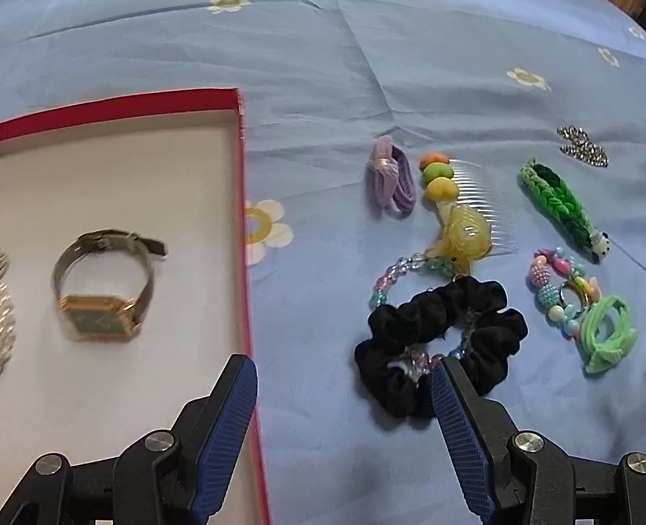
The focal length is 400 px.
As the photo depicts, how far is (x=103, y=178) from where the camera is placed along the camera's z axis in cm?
22.4

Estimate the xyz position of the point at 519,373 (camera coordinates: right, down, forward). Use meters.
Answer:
(0.103, 0.059, 0.186)

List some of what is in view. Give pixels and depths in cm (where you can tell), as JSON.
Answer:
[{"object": "black scrunchie", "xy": [443, 339], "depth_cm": 19.2}, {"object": "clear beaded bracelet", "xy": [400, 270]}, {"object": "clear comb", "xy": [488, 203]}]

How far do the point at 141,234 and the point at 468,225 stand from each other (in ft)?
0.59

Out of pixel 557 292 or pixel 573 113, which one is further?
pixel 573 113

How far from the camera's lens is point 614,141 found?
326 mm

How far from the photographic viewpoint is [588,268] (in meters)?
0.23

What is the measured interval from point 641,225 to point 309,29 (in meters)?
0.36

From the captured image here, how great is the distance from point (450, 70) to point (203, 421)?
0.36 meters

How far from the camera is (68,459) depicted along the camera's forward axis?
0.14 meters

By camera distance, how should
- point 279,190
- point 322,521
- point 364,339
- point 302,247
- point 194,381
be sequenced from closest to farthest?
point 322,521 → point 194,381 → point 364,339 → point 302,247 → point 279,190

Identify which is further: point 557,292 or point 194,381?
point 557,292

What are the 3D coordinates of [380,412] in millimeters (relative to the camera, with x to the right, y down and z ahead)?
(26, 68, 170)

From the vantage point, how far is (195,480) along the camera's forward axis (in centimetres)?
7.0

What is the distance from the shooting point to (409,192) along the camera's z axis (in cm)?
23.6

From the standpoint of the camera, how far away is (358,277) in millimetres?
208

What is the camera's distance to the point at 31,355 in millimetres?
160

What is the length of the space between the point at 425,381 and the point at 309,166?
0.15 metres
